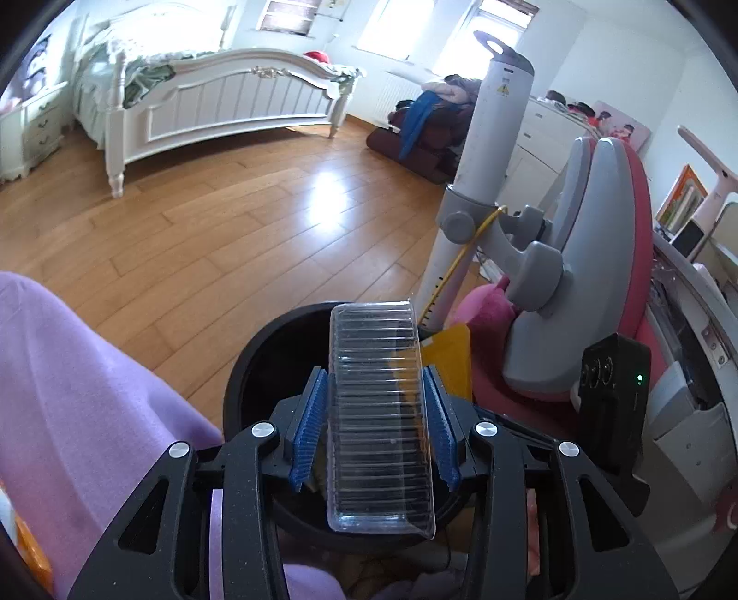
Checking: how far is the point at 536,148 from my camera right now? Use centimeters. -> 147.1 centimeters
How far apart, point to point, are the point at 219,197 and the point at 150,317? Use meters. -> 0.706 meters
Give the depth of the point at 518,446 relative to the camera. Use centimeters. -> 6.2 centimeters
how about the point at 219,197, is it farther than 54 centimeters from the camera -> yep
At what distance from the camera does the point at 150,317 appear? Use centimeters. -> 64.2 centimeters
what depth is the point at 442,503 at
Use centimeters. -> 23.9 centimeters
